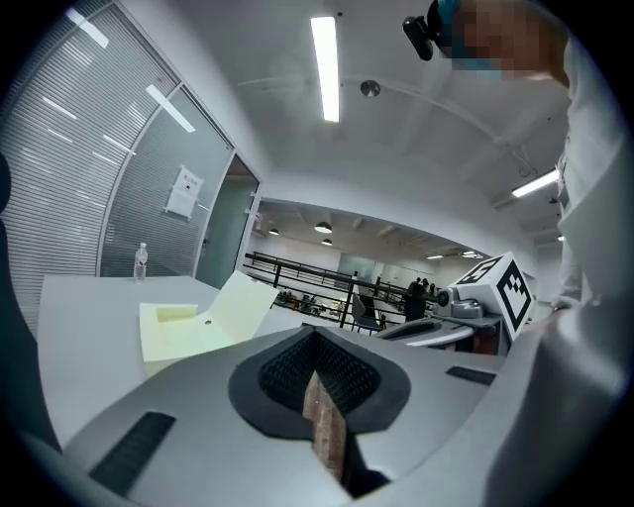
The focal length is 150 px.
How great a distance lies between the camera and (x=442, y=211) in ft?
7.17

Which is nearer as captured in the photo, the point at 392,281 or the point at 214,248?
the point at 214,248

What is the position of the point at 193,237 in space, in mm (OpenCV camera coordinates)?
(-1374, -206, 1420)

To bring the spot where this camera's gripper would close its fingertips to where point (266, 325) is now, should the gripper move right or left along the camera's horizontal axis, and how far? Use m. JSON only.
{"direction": "left", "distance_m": 0.241}

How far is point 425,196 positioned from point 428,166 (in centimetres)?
70.5

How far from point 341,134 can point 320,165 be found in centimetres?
75.1

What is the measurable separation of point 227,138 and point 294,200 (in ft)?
4.66

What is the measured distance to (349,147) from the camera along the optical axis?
97.58 inches

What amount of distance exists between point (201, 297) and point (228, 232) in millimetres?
1986

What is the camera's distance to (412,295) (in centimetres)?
150.3

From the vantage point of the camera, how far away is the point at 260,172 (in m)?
2.32

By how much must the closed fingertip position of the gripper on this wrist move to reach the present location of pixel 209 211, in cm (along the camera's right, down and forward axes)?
(-128.4, -58.7, 144.7)

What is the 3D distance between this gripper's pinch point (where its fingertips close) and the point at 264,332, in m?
0.61

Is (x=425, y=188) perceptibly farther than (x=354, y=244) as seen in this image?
No

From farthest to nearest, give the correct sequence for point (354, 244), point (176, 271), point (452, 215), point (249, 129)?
point (354, 244), point (452, 215), point (249, 129), point (176, 271)

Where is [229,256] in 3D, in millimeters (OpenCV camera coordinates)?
(-1473, 29, 2372)

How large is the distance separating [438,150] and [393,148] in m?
0.87

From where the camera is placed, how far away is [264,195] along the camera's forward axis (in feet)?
8.54

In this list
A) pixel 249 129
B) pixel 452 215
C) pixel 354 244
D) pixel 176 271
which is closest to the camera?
pixel 176 271

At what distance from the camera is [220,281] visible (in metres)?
2.35

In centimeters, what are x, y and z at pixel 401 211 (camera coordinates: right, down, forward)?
(148.4, -75.2, 229.3)

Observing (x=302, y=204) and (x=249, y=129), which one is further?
(x=302, y=204)

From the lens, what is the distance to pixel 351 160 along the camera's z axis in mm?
2465

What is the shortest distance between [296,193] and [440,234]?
104.75 inches

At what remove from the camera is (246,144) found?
5.827ft

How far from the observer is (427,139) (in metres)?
1.88

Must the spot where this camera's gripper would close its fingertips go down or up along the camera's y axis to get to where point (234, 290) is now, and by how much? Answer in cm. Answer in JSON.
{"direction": "down", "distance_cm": 9.7}
